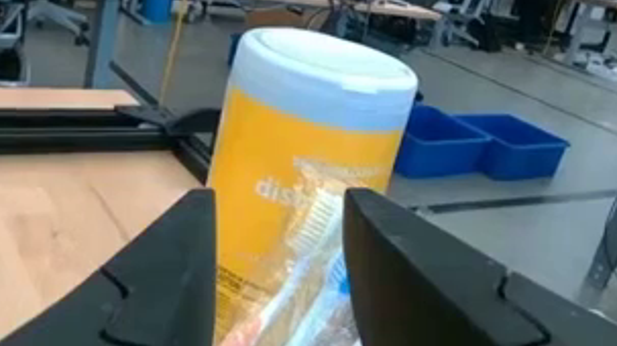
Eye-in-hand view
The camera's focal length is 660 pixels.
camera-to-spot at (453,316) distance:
7.1 cm
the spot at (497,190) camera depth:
324.1 cm
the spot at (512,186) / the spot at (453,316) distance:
340.8 cm
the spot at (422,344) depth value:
7.9 cm
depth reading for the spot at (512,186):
334.4 cm
